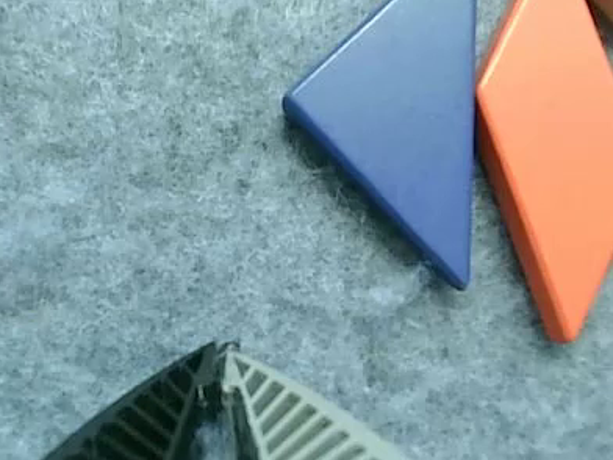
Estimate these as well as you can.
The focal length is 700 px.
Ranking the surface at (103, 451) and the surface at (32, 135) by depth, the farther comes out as the surface at (32, 135).
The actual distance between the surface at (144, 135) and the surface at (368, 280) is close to 2.0 in.
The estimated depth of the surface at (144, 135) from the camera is 5.2 in.
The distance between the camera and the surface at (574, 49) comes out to 5.2 in.
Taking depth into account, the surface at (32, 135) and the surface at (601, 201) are 4.1 in apart.
